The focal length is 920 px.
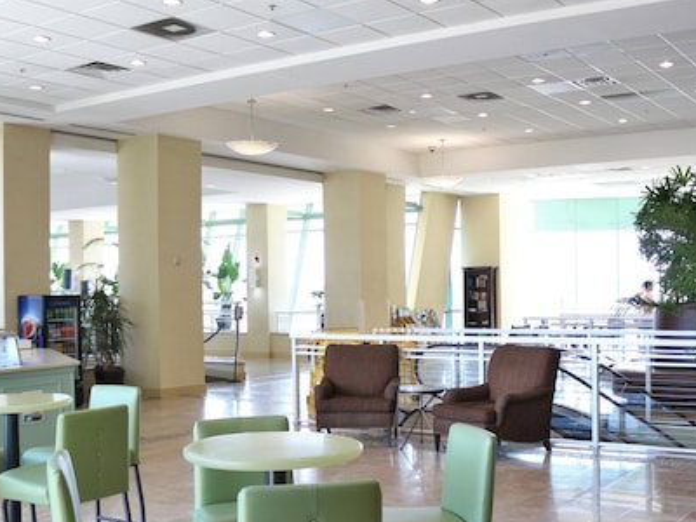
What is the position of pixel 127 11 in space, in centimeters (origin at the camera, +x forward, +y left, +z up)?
(762, 176, 201)

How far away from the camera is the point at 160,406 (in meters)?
11.9

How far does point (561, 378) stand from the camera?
10796mm

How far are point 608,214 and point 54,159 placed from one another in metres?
14.8

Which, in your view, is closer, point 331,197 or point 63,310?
point 63,310

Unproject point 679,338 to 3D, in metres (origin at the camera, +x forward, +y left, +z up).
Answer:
(7.85, -2.92, -0.68)

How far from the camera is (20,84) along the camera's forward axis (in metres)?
10.2

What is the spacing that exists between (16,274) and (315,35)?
571cm

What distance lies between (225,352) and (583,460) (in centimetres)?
1498

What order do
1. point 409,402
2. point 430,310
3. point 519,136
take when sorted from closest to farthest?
1. point 409,402
2. point 519,136
3. point 430,310

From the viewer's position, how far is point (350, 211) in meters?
16.4

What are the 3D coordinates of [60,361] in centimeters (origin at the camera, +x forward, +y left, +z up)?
(737, 224, -79)

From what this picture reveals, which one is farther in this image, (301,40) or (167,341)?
(167,341)

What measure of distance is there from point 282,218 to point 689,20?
15.6m

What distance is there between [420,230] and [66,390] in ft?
47.1

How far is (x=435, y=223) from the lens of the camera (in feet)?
69.8

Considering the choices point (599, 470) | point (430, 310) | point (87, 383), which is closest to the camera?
point (599, 470)

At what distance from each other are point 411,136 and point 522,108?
2807 millimetres

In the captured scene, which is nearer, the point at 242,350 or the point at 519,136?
the point at 519,136

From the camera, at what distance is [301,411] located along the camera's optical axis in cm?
1076

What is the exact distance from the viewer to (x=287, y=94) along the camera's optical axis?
12.3 m

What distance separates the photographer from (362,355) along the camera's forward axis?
28.8 feet

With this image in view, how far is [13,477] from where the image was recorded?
4390mm
